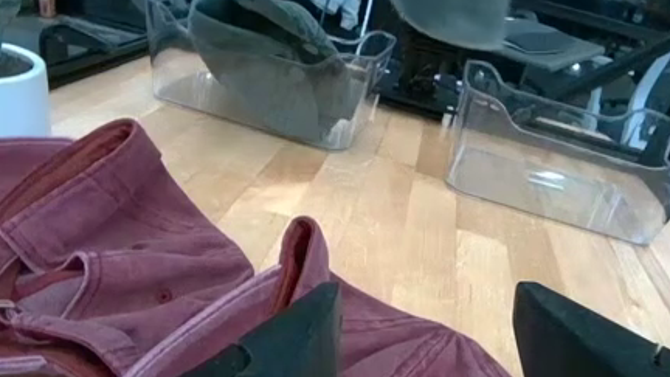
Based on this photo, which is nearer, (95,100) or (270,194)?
(270,194)

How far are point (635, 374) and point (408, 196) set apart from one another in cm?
43.0

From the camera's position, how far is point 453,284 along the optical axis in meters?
0.37

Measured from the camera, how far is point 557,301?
0.291ft

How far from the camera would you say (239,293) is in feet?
0.75

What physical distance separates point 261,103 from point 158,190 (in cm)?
20.9

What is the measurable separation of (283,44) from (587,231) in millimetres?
353

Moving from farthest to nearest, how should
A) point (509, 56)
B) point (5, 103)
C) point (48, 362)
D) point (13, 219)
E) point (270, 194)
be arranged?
point (509, 56)
point (270, 194)
point (5, 103)
point (13, 219)
point (48, 362)

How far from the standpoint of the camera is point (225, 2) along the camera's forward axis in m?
0.48

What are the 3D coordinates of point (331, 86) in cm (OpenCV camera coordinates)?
(-0.2, -9.4, 47.6)

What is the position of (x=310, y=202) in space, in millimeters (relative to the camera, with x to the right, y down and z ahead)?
(-20, 13, 439)

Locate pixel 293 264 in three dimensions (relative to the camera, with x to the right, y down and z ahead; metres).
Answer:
(-0.019, 0.037, 0.240)

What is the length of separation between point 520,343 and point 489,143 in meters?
0.41

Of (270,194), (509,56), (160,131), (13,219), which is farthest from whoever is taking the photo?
(509,56)

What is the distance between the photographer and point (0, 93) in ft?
1.19

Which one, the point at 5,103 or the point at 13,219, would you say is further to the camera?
the point at 5,103

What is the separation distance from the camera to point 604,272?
0.43 m

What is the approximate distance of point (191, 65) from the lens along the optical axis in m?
0.54

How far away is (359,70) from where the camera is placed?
0.46 meters

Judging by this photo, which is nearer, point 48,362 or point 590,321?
point 590,321

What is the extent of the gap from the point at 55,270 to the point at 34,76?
6.70 inches

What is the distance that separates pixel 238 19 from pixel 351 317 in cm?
31.4

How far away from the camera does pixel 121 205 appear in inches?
12.63
